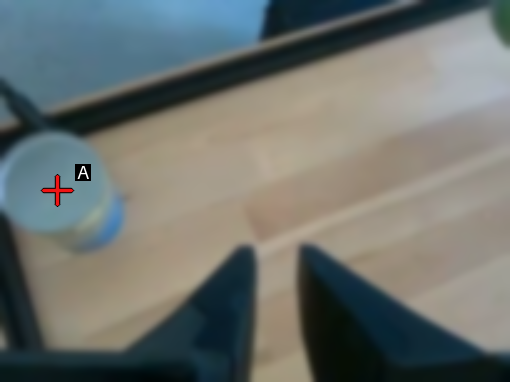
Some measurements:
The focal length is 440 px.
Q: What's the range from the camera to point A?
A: 280mm
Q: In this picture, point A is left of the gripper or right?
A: Left
